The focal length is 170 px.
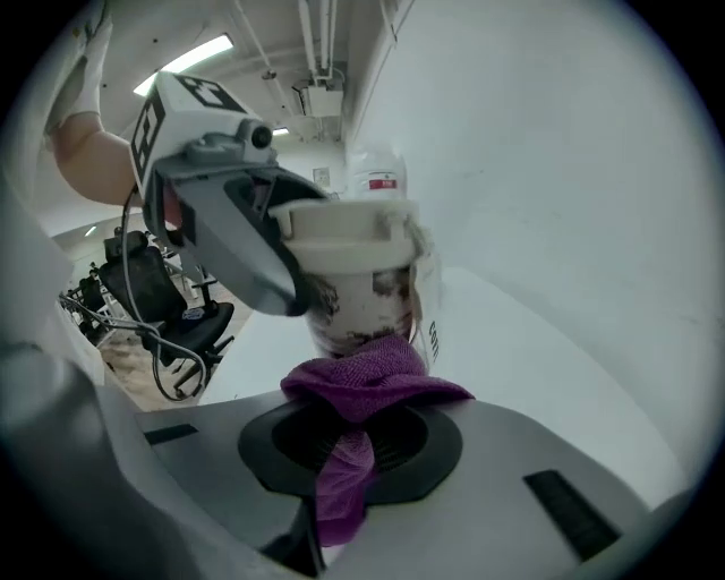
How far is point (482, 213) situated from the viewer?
42.9 centimetres

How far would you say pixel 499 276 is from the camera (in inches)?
15.78

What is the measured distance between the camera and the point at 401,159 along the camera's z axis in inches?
35.10

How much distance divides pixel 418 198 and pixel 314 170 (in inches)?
179.33

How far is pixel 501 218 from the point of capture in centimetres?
36.4

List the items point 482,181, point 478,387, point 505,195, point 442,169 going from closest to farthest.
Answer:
point 478,387
point 505,195
point 482,181
point 442,169

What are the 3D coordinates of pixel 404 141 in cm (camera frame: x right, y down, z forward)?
(24.7, -86.6, 80.6)

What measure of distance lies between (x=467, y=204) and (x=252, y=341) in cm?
68.8

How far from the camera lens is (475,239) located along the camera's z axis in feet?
1.57

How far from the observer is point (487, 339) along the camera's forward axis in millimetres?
241

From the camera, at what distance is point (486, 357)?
0.21 m

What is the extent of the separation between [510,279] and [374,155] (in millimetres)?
972

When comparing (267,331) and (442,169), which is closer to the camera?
(267,331)

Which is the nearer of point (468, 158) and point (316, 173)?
point (468, 158)

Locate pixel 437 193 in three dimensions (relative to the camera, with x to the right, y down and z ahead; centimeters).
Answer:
(31.7, -40.5, 63.7)

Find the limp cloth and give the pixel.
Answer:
(370, 381)

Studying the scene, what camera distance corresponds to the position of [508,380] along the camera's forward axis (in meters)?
0.17

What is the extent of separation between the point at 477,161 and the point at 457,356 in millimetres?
554
